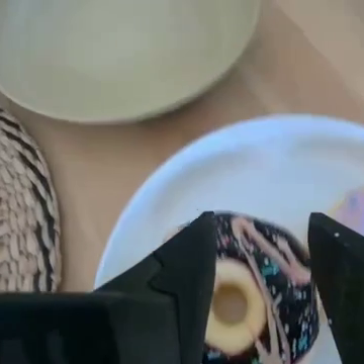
**hmm, the pale green plate located at (110, 50)... left of my hand or right?**
Left, no doubt.

**Work out how far the gripper fingertips are from the dark-iced donut located at (246, 273).**
Something like 41mm.

**vertical gripper-frame offset to the pale green plate located at (110, 50)?**
Move 60mm up.

**Along the gripper's forward direction, how far do the fingertips have left to the pale green plate located at (110, 50)?**
About 167mm along the axis.

**Does the white plate located at (312, 163) lie closer than 160mm to the tips of the claw? (Y/N)**
Y

